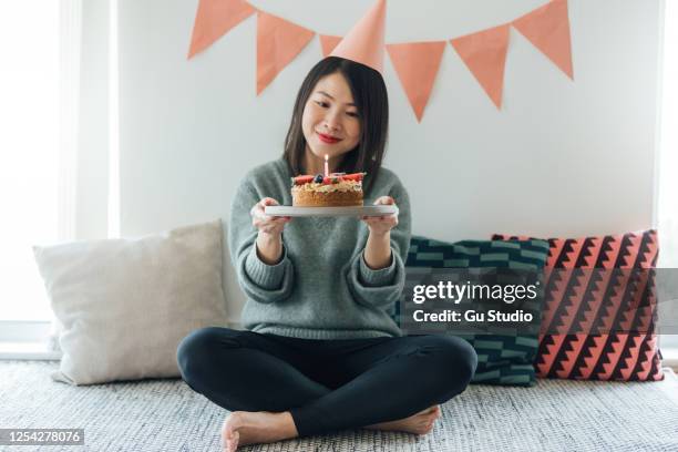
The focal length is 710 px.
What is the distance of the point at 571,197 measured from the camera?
6.61 feet

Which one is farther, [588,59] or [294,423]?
[588,59]

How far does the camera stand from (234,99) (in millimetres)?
2012

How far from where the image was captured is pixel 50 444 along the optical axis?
1.41 m

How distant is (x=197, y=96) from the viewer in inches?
79.4

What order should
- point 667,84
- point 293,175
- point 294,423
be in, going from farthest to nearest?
point 667,84 > point 293,175 > point 294,423

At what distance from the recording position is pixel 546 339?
6.21ft

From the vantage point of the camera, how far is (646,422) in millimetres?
1582

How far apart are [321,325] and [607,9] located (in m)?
1.19

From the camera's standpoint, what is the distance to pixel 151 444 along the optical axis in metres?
1.42

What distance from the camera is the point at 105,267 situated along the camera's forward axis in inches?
73.9

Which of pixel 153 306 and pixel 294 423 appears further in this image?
pixel 153 306

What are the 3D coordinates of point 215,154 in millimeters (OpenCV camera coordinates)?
(-353, -204, 2029)

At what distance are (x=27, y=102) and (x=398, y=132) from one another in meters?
1.08

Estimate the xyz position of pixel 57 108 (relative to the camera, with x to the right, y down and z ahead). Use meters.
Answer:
(-0.80, -0.34, 2.02)

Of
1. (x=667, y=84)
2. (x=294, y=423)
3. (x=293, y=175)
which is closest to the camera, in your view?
(x=294, y=423)

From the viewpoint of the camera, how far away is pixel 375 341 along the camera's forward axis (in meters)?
1.60

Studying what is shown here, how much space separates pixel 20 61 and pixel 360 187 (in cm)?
118

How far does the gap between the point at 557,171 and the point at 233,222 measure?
36.7 inches

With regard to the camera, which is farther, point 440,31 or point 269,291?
point 440,31

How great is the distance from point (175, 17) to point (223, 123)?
32 centimetres

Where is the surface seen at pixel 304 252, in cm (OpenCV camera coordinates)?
(-8, 6, 164)

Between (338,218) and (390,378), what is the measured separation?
424 millimetres
